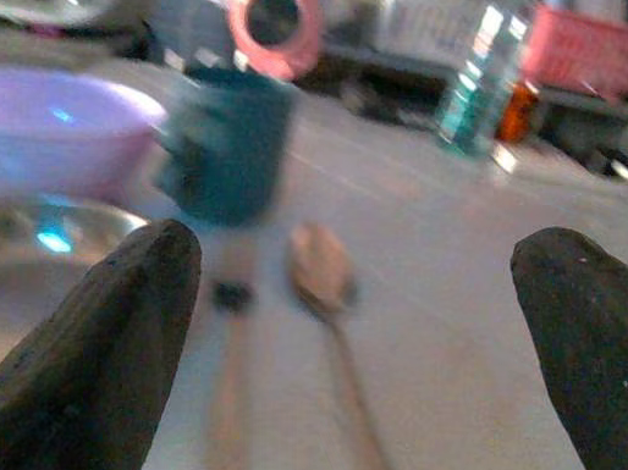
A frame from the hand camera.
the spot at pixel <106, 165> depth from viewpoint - 25.5 cm
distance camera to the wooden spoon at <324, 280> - 25.7 cm
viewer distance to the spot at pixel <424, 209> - 40.7 cm
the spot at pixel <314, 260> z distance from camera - 27.0 cm
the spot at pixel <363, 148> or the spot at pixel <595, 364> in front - The spot at pixel <595, 364>
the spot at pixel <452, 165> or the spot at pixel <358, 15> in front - The spot at pixel <452, 165>
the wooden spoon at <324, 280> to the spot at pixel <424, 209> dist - 17.9 cm
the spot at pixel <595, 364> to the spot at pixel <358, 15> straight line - 72.1 cm
